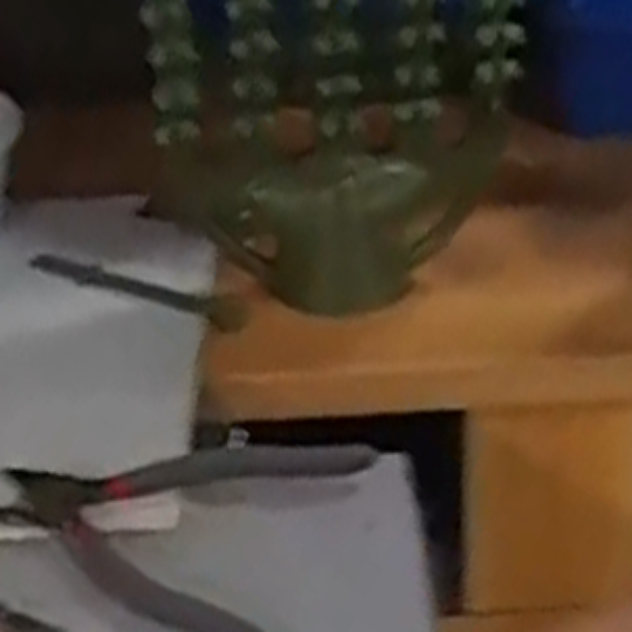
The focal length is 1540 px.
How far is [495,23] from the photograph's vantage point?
2.847ft

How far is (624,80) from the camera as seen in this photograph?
1.137 metres

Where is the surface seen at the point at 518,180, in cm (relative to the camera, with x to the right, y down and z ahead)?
(12.8, -8.5, 98.0)

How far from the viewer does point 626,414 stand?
841mm

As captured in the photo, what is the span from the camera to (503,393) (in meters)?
0.834

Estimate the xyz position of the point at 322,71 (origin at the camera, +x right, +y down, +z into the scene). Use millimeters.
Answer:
(4, -130, 835)

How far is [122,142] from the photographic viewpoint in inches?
43.83

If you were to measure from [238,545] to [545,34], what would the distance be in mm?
647

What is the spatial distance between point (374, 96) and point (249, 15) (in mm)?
88

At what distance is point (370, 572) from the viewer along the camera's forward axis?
0.659 meters

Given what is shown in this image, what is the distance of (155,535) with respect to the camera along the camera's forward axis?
2.315 ft

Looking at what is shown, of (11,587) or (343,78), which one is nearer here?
(11,587)

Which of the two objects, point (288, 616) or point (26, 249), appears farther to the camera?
point (26, 249)

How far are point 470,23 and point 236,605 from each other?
1.274ft

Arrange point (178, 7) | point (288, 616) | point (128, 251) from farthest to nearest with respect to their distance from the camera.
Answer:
point (128, 251) > point (178, 7) > point (288, 616)

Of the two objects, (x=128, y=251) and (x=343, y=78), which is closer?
(x=343, y=78)

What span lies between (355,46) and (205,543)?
28.8 cm

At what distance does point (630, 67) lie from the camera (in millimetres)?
1118

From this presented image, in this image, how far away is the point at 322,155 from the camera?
0.867m

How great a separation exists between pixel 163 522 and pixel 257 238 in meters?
0.241

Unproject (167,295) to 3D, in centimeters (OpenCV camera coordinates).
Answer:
(-8.5, -1.2, 88.8)

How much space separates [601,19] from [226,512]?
0.557 m

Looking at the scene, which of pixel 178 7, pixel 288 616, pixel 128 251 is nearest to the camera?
pixel 288 616
